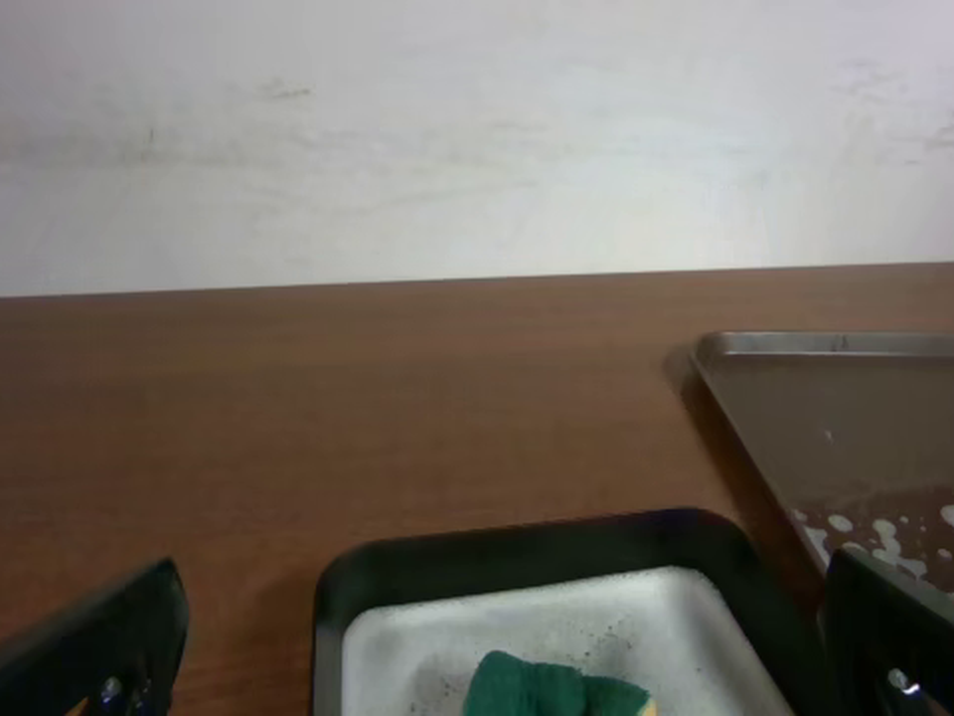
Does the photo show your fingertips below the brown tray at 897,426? Yes.
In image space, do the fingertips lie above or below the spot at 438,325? In the photo, the fingertips are below the spot at 438,325.
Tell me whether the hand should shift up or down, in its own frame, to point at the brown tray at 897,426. It's down.
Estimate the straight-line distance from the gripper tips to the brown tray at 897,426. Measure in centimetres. I'd put it at 43.5 cm.
